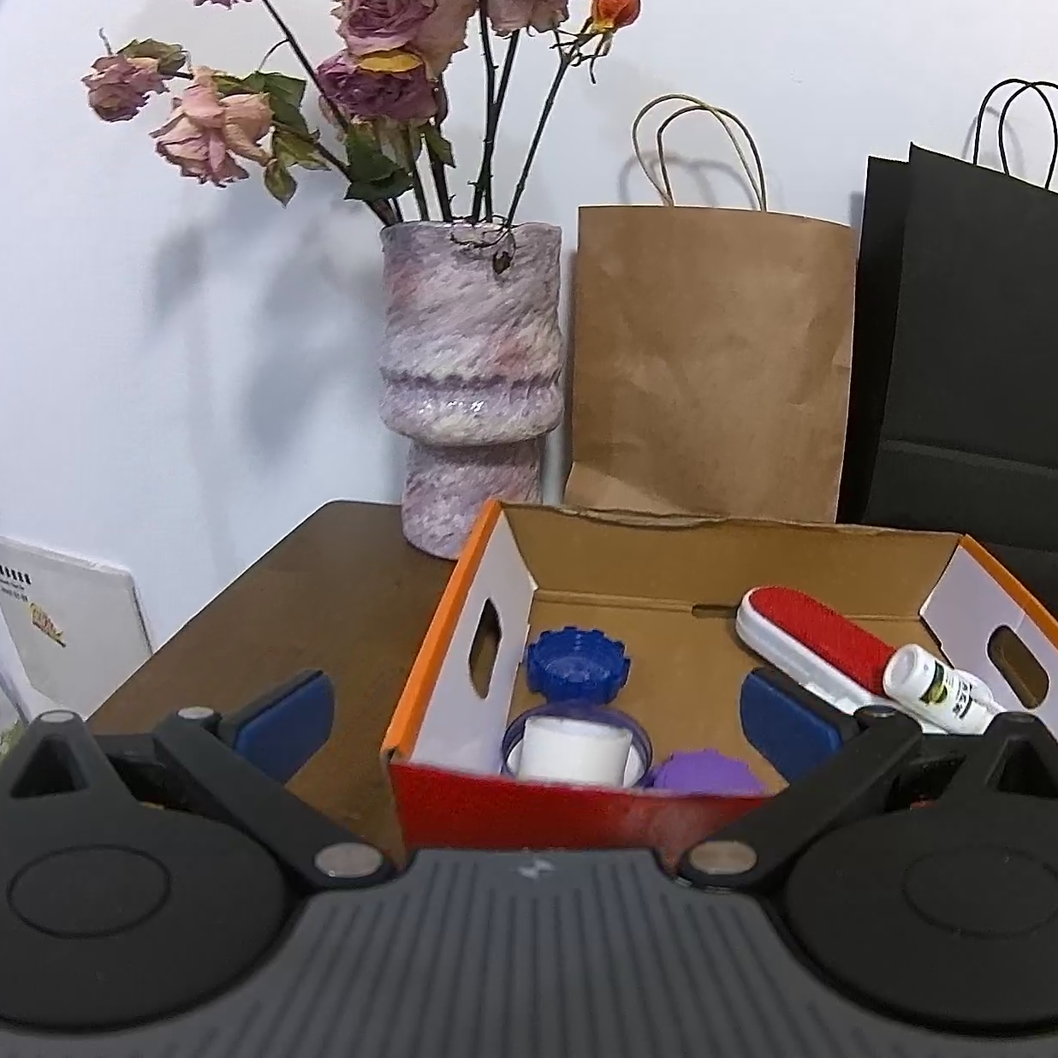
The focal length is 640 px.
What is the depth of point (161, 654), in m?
0.336
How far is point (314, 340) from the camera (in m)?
0.542
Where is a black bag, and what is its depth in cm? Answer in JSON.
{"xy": [1010, 310], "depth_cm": 32.3}
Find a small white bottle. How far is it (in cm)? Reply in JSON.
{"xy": [958, 700], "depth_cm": 25.6}
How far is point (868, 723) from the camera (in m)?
0.094
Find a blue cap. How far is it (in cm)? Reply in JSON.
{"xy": [573, 665], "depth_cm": 32.1}
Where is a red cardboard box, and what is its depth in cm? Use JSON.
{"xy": [662, 585], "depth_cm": 40.7}
